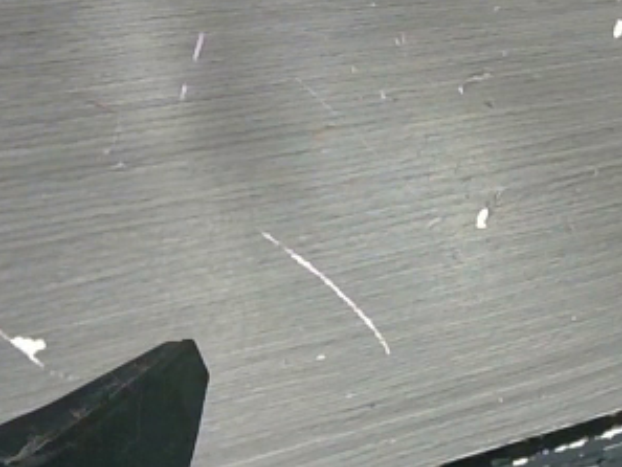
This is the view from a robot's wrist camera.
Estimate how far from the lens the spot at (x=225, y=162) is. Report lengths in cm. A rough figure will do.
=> 33
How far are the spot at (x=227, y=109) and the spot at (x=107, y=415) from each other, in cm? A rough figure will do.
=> 22
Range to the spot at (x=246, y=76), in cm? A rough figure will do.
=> 32
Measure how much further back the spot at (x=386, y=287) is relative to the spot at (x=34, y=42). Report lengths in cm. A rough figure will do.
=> 5
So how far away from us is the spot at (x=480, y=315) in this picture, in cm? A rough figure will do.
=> 37
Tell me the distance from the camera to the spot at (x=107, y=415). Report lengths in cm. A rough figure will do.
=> 11
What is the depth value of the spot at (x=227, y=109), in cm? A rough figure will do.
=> 33
